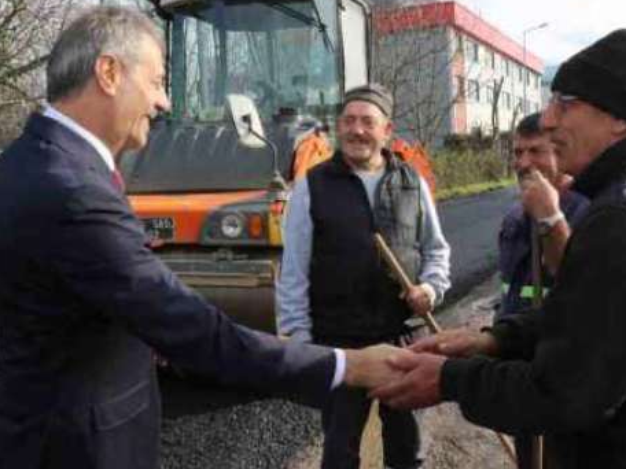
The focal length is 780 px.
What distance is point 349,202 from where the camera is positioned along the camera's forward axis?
11.4 ft

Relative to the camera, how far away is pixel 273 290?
5.15 meters

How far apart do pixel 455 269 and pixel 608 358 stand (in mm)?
8260

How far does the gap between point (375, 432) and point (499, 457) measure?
80 centimetres

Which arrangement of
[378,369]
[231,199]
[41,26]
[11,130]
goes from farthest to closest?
[11,130] > [41,26] > [231,199] > [378,369]

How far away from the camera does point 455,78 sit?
109ft

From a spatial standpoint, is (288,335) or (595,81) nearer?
(595,81)

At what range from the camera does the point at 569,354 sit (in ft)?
5.46

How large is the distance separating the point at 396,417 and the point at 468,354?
1.14 m

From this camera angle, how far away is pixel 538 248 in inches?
112

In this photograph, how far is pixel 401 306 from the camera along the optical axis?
355 cm

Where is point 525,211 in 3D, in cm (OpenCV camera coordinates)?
(82, -9, 298)

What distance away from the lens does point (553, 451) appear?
2.05 meters

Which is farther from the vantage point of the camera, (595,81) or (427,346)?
(427,346)

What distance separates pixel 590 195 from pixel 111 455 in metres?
1.32

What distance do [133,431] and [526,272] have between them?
1.76 metres

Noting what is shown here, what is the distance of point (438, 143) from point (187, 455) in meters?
32.2

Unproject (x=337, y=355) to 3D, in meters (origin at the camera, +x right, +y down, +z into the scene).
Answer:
(0.07, 0.35, 2.24)

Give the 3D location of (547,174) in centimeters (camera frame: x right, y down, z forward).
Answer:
(92, -24, 303)

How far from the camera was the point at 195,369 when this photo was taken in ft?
6.56

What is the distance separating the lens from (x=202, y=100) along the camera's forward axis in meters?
6.62

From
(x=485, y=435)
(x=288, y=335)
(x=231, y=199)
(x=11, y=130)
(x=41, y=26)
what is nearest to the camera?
(x=288, y=335)

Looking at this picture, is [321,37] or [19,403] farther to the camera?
[321,37]
